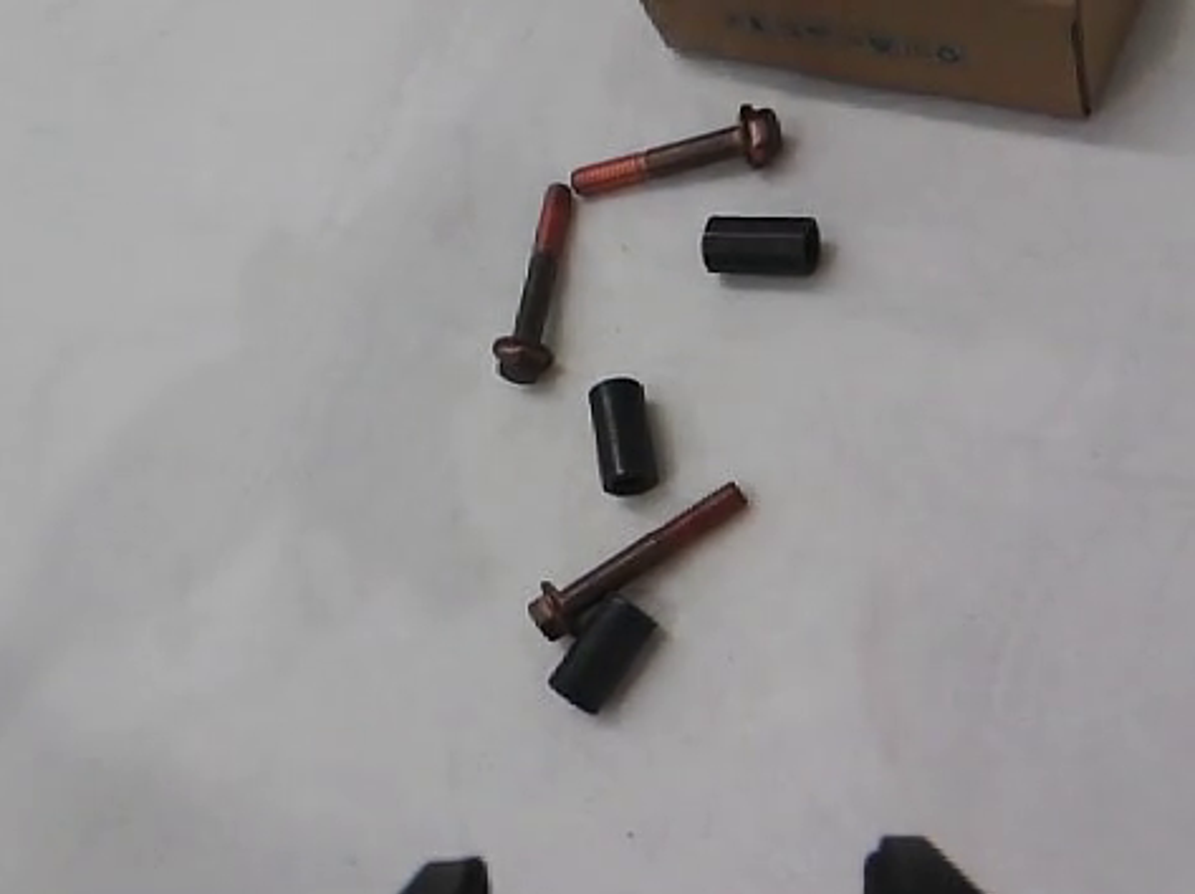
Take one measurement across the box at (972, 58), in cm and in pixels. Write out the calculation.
True size ≈ 12.0 cm
Edges: (716, 58), (1115, 58)
Size in the image = 1115 - 716 = 399 px
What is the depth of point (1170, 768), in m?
0.298
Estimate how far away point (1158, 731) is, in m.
0.301
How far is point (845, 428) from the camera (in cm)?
35.0
